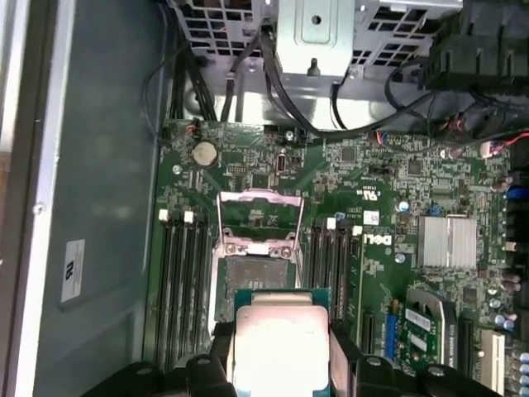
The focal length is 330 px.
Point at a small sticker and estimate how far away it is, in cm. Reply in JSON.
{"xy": [72, 275], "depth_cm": 16.7}
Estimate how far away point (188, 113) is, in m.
0.302
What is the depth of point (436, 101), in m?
0.281
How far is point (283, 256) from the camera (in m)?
0.272
